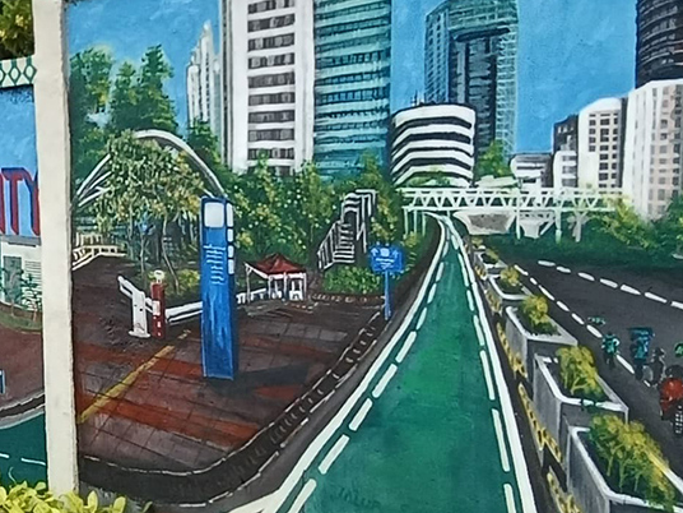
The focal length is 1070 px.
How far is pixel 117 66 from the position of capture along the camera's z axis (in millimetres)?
4203

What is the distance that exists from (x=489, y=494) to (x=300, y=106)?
140 centimetres

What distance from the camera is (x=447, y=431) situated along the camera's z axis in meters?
3.36

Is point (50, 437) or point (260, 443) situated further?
point (50, 437)

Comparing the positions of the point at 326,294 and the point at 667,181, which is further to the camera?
the point at 326,294

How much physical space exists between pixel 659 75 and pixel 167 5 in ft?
6.37

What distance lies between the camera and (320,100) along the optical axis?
3545mm

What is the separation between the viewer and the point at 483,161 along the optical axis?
3.17m

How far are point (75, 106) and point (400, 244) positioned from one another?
1715mm

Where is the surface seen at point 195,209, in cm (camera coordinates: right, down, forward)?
(-55, -17, 396)

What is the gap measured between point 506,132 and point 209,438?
168cm

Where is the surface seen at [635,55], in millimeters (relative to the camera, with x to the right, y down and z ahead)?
(774, -531, 2880)

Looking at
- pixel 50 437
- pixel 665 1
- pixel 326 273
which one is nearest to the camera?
pixel 665 1

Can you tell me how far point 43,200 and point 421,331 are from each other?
196cm

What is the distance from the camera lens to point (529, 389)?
316 cm

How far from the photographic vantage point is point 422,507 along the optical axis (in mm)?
3432

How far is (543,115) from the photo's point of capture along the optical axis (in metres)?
3.04

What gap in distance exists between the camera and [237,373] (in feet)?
12.8

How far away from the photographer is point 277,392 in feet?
12.4

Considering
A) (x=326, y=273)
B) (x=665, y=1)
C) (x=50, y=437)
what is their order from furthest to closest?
(x=50, y=437) > (x=326, y=273) > (x=665, y=1)

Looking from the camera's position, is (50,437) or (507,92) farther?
(50,437)

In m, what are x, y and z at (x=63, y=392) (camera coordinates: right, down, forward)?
(-1.20, 0.58, 4.54)

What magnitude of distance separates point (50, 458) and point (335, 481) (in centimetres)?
160
